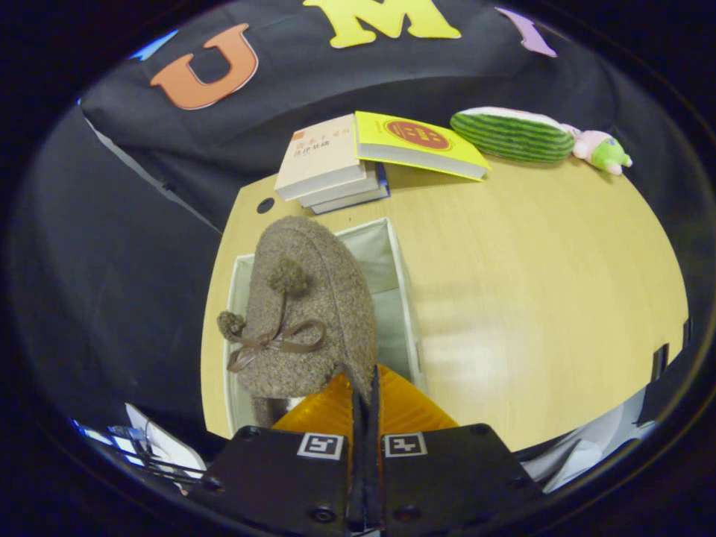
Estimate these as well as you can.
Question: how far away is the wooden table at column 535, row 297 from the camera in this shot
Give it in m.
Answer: Roughly 0.304 m.

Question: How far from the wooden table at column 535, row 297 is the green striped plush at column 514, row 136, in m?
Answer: Roughly 0.367 m.

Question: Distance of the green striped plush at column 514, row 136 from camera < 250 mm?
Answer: No.

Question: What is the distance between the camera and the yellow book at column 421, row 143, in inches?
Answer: Roughly 15.1 in.

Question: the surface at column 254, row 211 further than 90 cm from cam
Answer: No.

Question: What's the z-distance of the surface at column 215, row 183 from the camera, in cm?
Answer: Roughly 71.7 cm.

